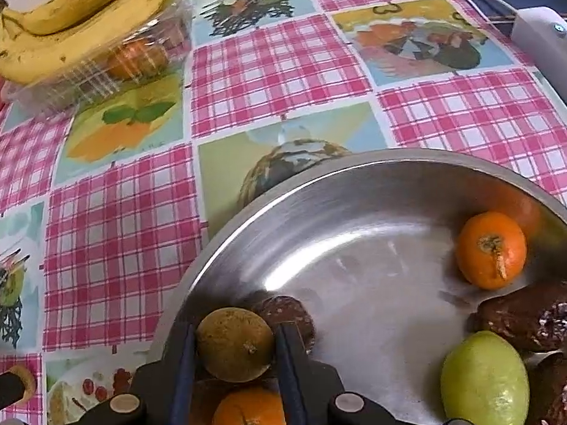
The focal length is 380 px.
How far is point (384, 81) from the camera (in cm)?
21.6
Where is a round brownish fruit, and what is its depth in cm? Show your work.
Pixel: (234, 342)
Edges: (234, 307), (234, 382)
Span in pixels = 382 - 307 = 75 px
Actual span ≈ 2.5 cm
Depth = focal length · actual span / span in pixels = 380 · 2.5 / 75 = 12.7 cm
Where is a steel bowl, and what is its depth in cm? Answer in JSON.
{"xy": [353, 237], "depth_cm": 18.7}
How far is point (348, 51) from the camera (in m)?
0.240
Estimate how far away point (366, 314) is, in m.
0.174
